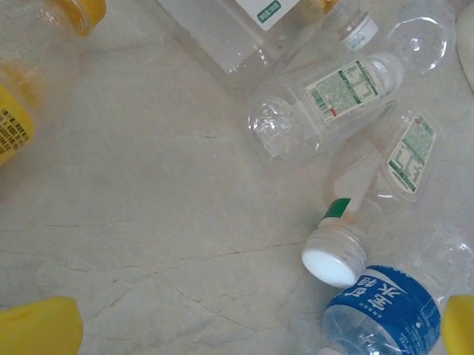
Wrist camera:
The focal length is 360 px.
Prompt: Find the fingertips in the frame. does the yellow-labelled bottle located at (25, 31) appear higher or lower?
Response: Higher.

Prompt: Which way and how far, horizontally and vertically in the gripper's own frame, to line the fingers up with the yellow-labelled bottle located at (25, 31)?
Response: 10.1 centimeters to the left and 6.2 centimeters up.

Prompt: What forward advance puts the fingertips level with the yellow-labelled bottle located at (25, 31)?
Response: 9.8 centimeters.

